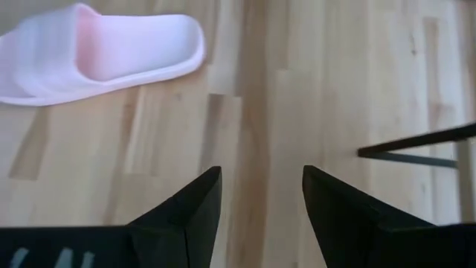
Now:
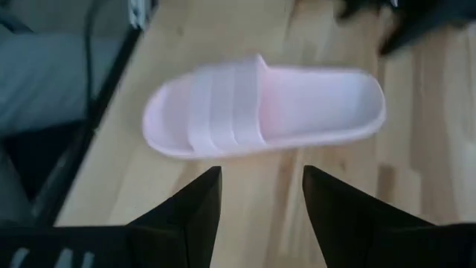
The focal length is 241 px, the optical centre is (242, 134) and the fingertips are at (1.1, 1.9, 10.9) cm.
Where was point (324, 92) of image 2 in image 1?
[153, 34]
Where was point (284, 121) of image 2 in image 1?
[119, 62]
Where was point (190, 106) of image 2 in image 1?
[17, 57]
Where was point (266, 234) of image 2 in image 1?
[113, 160]
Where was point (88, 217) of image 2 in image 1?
out of view
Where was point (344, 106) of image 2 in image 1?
[170, 44]
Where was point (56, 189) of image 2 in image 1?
out of view
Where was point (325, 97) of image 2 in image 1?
[154, 39]
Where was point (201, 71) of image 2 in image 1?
[25, 22]
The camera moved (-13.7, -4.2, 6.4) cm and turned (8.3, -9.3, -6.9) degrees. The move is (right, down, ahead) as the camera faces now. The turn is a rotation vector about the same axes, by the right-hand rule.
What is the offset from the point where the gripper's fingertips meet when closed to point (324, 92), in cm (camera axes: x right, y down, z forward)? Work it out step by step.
In image 1: (153, 34)
Lens distortion: small
Corrected for the turn = (153, 34) rotated by (-8.3, 9.3, 6.9) degrees = (208, 69)
Parallax in x = 208 - 324 = -116 px
Pixels from centre = 208 - 242 = -34 px
Depth = (focal length * move right - pixels from centre * move ahead) / parallax = (241 * (-13.7) - (-34) * 6.4) / (-116) = (-3301.7 - (-217.6)) / (-116) = -3084.1 / (-116) = 26.6 cm
Right of the camera = (x - centre x) * depth / focal length = (324 - 242) * 26.6 / 241 = 9.1 cm
Down from the camera = (y - centre y) * depth / focal length = (92 - 134) * 26.6 / 241 = -4.6 cm
Offset = (right, down, depth) - fingertips = (9.1, -4.6, 26.6) - (1.1, 1.9, 10.9) = (8.0, -6.5, 15.7) cm
If I closed now, would that point be between the fingertips? no
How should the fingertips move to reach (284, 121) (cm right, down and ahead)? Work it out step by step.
In image 1: (119, 62)
Lens distortion: small
Corrected for the turn = (119, 62) rotated by (-8.3, 9.3, 6.9) degrees = (174, 91)
Parallax in x = 174 - 284 = -110 px
Pixels from centre = 174 - 242 = -68 px
Depth = (focal length * move right - pixels from centre * move ahead) / parallax = (241 * (-13.7) - (-68) * 6.4) / (-110) = (-3301.7 - (-435.2)) / (-110) = -2866.5 / (-110) = 26.1 cm
Right of the camera = (x - centre x) * depth / focal length = (284 - 242) * 26.1 / 241 = 4.5 cm
Down from the camera = (y - centre y) * depth / focal length = (121 - 134) * 26.1 / 241 = -1.4 cm
Offset = (right, down, depth) - fingertips = (4.5, -1.4, 26.1) - (1.1, 1.9, 10.9) = (3.4, -3.3, 15.2) cm
If I closed now, would that point be between the fingertips? no
